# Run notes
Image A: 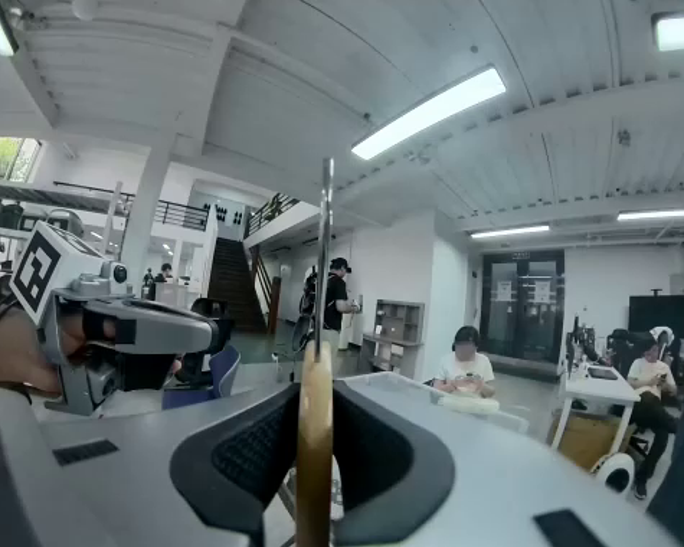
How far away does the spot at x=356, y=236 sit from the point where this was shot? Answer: Roughly 4.69 metres from the viewpoint.
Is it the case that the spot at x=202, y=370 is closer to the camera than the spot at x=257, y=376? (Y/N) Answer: Y
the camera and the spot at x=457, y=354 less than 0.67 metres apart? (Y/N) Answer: N
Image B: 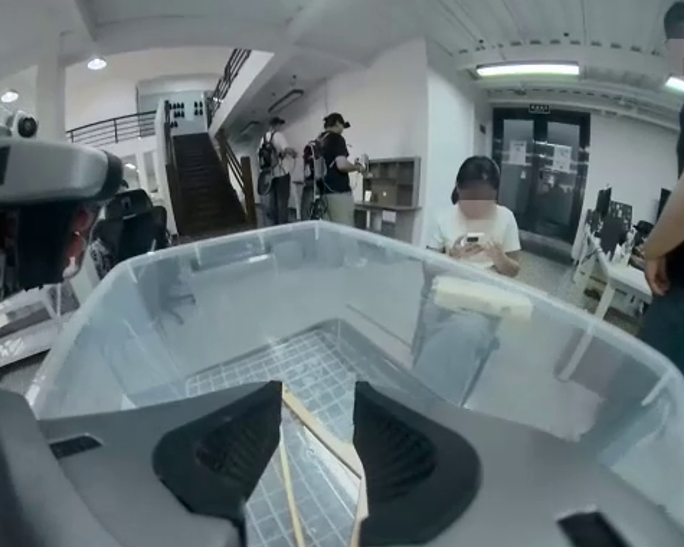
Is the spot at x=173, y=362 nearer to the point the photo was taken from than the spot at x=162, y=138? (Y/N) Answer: Y
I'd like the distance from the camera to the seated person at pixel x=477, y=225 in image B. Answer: Estimated at 0.93 metres.
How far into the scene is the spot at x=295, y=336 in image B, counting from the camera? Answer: Its depth is about 0.56 metres.
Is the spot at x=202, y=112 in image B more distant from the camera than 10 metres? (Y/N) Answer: N
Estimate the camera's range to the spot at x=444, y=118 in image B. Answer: The spot at x=444, y=118 in image B sits about 2.36 metres away.
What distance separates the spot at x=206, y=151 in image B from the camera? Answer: It's about 4.85 metres away.
